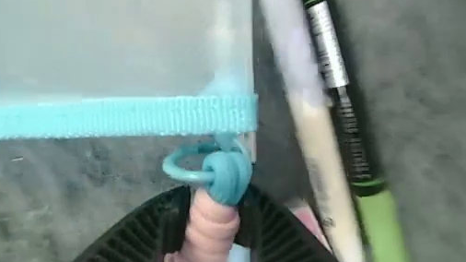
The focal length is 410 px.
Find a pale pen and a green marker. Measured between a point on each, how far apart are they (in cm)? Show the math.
Pale pen: pixel (297, 96), depth ≈ 14.8 cm
Green marker: pixel (340, 96), depth ≈ 14.5 cm
Offset across the image ≈ 1.4 cm
Depth offset = 14.8 - 14.5 = 0.3 cm
Total distance = √(offset across the image² + depth offset²) = √(1.4² + 0.3²) = 1.4 cm
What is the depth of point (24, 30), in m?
0.15
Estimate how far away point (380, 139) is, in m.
0.15
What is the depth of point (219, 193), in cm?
12.3
